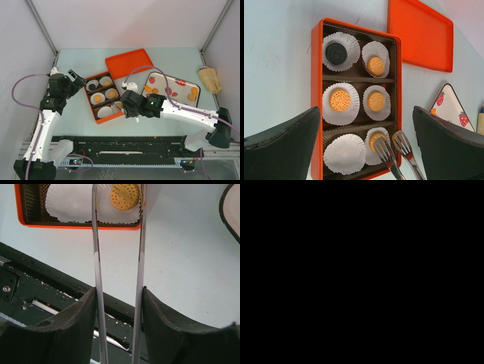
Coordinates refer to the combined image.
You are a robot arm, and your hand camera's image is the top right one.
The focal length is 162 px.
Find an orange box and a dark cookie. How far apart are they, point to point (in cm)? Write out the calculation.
Orange box: pixel (317, 75), depth ≈ 28.6 cm
Dark cookie: pixel (336, 53), depth ≈ 34.1 cm
Gap in the image plane ≈ 5.6 cm
Depth gap = 34.1 - 28.6 = 5.5 cm
Total distance = √(gap in the image plane² + depth gap²) = √(5.6² + 5.5²) = 7.8 cm
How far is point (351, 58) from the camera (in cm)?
35.8
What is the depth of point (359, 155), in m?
0.371
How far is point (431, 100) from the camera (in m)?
0.556
